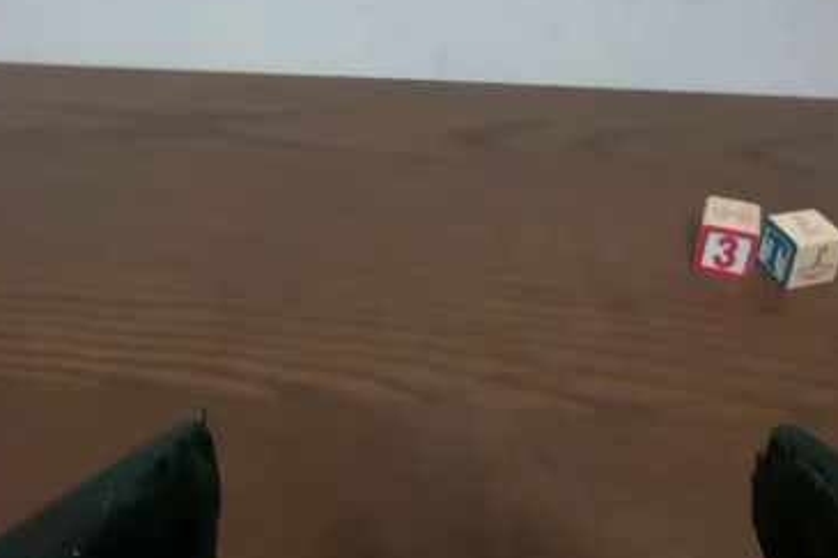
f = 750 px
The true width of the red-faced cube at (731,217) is 27 mm.
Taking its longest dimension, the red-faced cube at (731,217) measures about 39 mm.
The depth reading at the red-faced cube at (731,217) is 389 mm.
